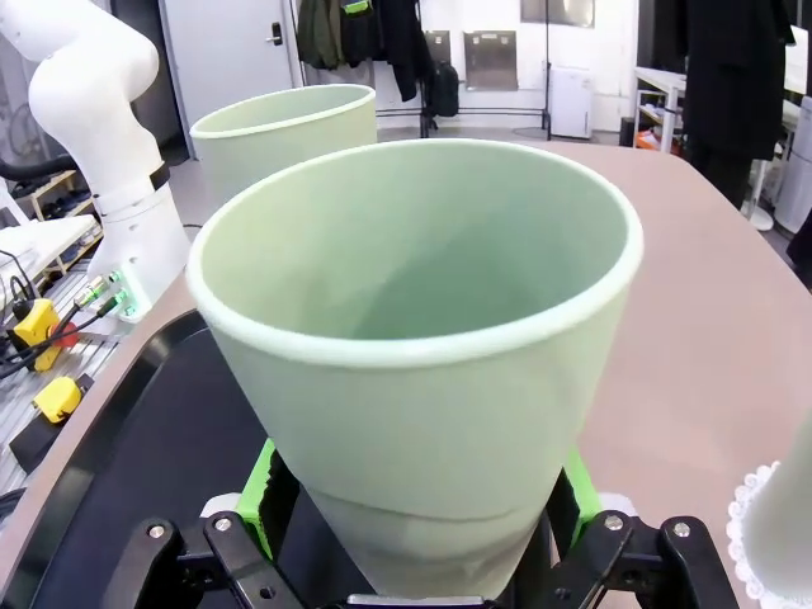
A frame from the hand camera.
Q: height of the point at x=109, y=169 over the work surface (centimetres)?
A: Its height is 7.9 centimetres.
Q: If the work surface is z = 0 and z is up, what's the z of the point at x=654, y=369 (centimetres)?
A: It's 0.0 centimetres up.
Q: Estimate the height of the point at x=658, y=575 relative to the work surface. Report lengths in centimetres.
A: Its height is 9.8 centimetres.
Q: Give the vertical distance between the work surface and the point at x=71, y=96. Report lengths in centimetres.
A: It's 18.7 centimetres up.
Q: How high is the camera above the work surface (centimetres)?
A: The camera is at 19.8 centimetres.
